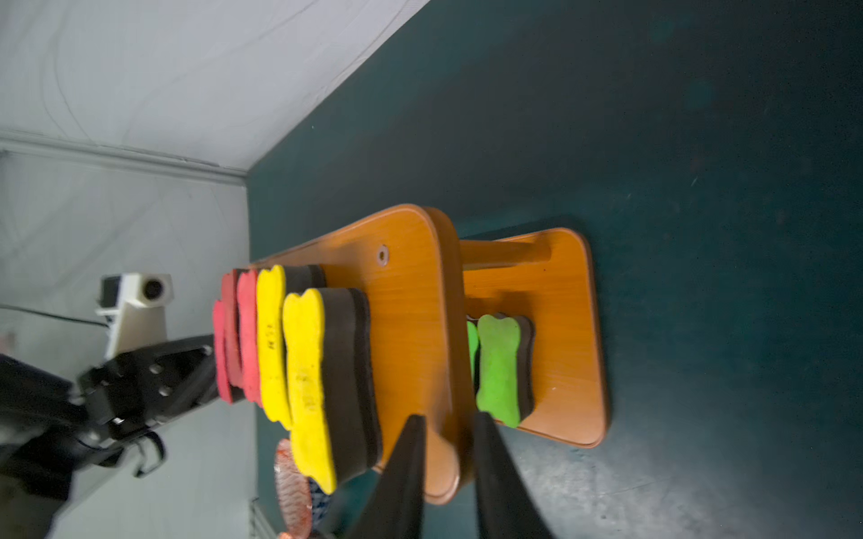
In the direction the gripper is pointing, how far off is the yellow eraser @ (304,307) (cm)? No need to be exact. Reply in plain English. The yellow eraser @ (304,307) is 4 cm ahead.
For the next grasp on the yellow eraser @ (304,307), shift left or shift right? Reply in plain English. From what I can see, left.
